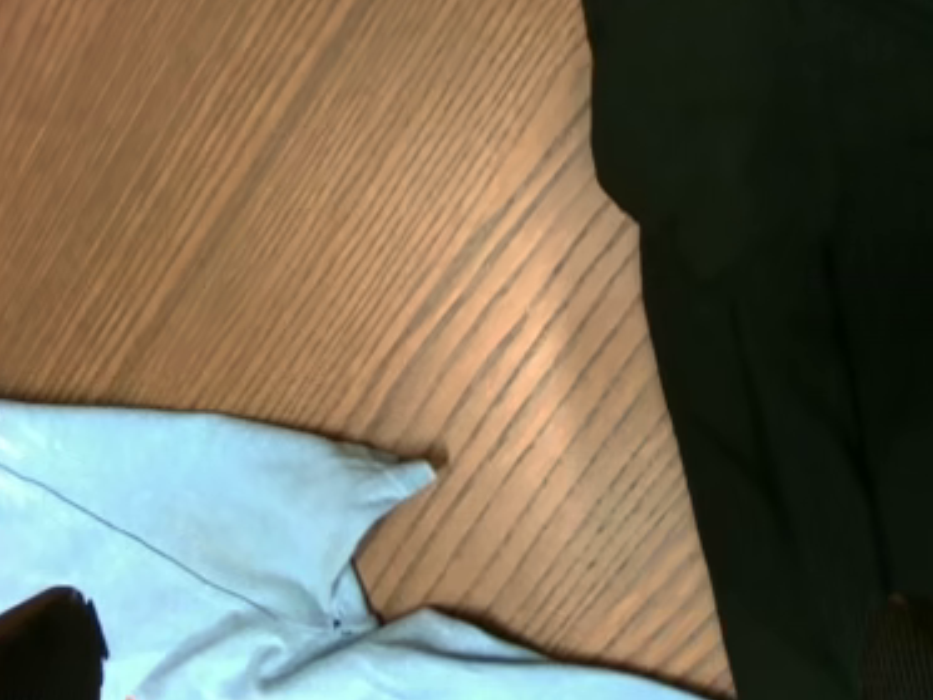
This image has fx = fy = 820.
[request] Checking: how far is the long black garment at (x=874, y=46) from my camera right now?
[a] 24.7cm
[b] 7.9cm
[c] 43.9cm
[d] 14.0cm
[reply] [a]
[request] Right or left: which way to slide the gripper toward the long black garment at (x=874, y=46)?
[a] left
[b] right
[reply] [b]
[request] vertical distance from gripper axis to the long black garment at (x=874, y=46) (gripper frame)?
[a] down by 4.9cm
[b] up by 4.9cm
[reply] [b]
